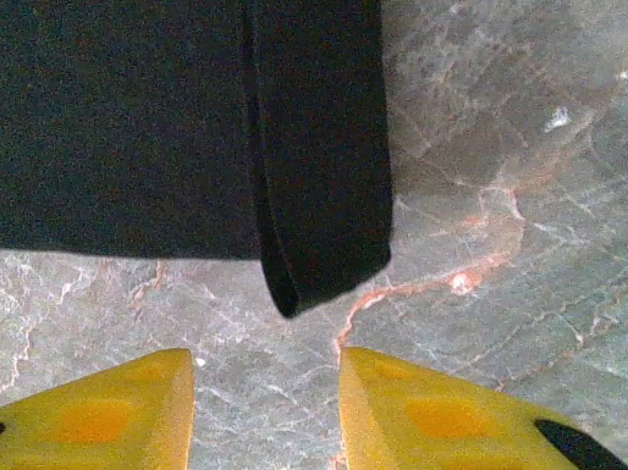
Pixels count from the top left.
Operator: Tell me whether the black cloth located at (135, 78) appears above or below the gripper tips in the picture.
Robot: In the picture, the black cloth located at (135, 78) is above the gripper tips.
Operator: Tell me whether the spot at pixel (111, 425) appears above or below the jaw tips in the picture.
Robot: The spot at pixel (111, 425) appears below the jaw tips in the picture.
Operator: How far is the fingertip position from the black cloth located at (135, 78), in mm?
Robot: 76 millimetres in a straight line.
